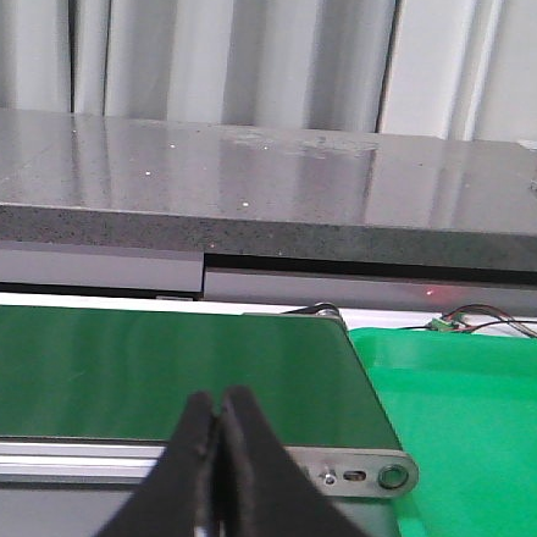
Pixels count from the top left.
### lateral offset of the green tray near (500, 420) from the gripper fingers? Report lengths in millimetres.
right 215 mm

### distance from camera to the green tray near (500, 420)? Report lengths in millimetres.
464 mm

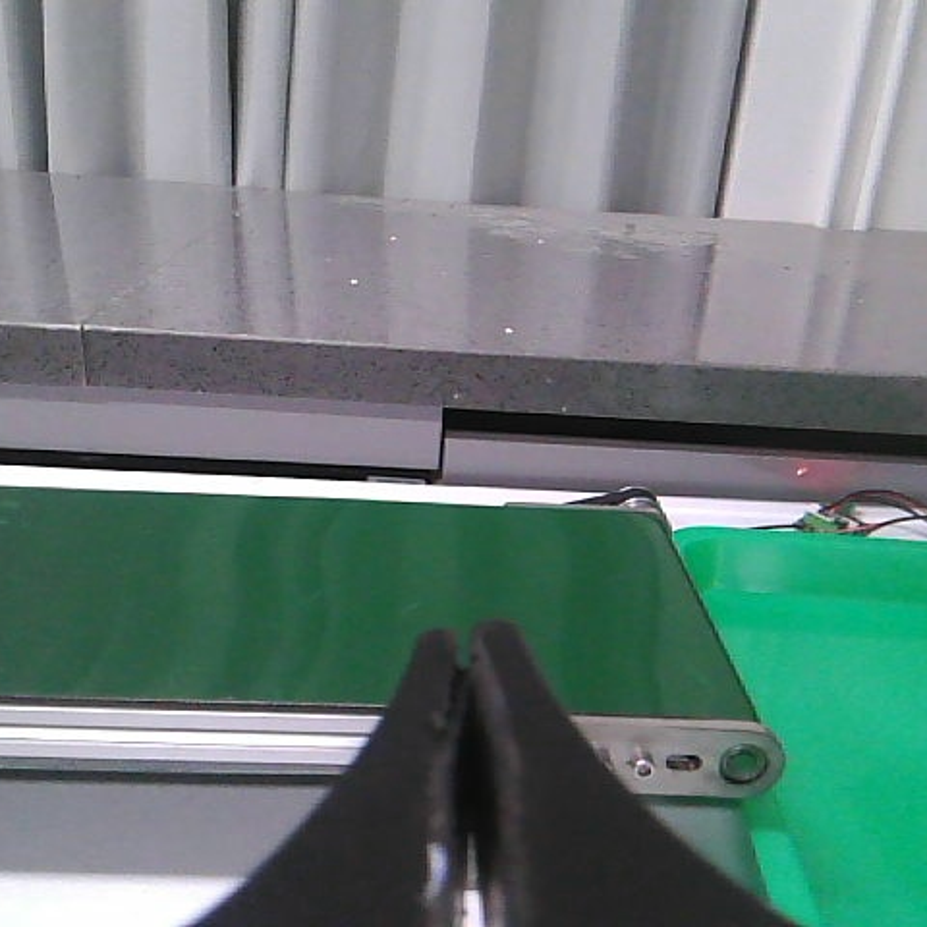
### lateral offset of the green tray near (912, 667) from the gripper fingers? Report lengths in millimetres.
right 218 mm

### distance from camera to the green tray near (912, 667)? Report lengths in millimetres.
472 mm

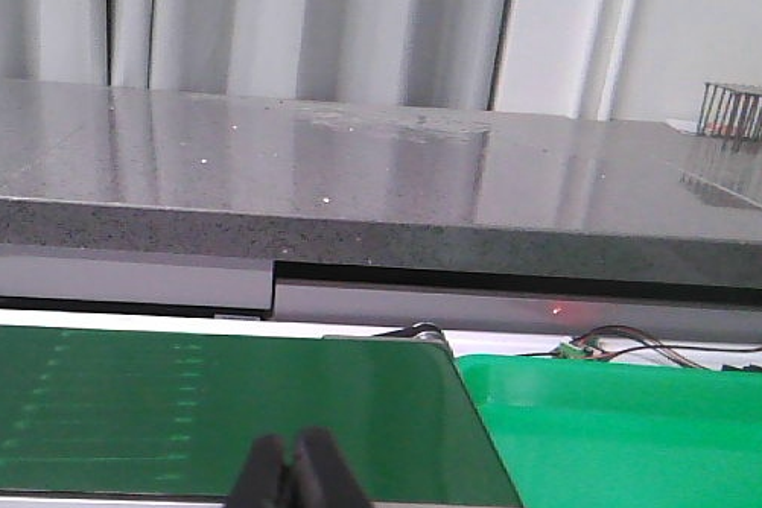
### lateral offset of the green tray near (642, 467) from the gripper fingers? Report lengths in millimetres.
right 216 mm

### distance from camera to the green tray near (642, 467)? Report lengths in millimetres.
467 mm

